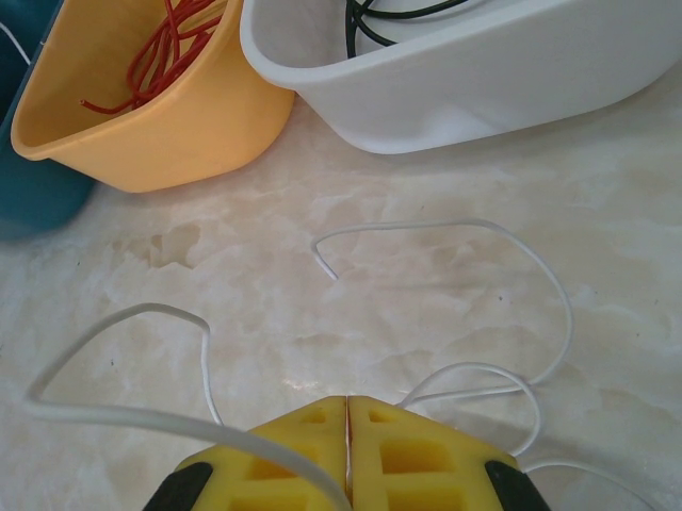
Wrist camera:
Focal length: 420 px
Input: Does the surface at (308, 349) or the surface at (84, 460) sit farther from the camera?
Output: The surface at (84, 460).
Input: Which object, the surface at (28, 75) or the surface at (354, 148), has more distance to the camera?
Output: The surface at (28, 75).
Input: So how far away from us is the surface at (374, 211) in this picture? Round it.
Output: Approx. 18 cm.
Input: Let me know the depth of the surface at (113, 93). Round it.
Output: Approx. 29 cm.
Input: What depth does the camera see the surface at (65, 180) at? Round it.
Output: Approx. 27 cm.
